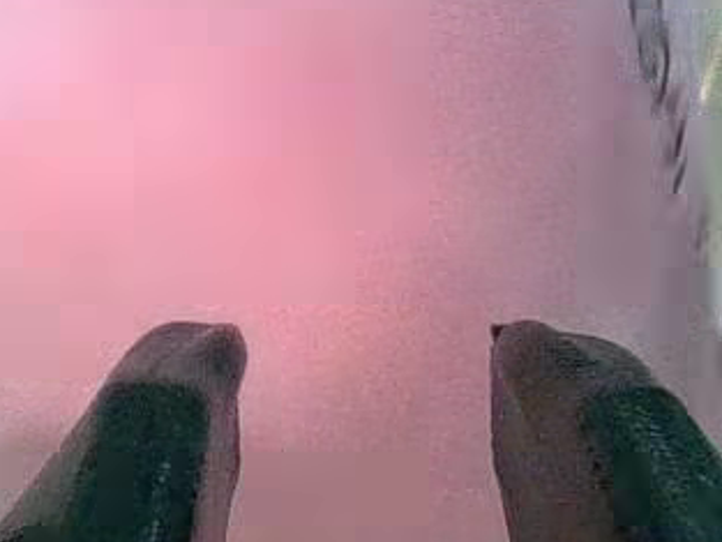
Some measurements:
[request] depth from camera for pixel (554, 471)
Use millimetres.
[reply] 81 millimetres
[request] nearer the camera? pixel (107, 527) or pixel (545, 467)
[reply] pixel (107, 527)
[request] what is distance between pixel (656, 524) and pixel (158, 517)
Use millimetres.
[reply] 34 millimetres
[request] Depth estimate for pixel (158, 517), please. Use millimetres.
[reply] 64 millimetres
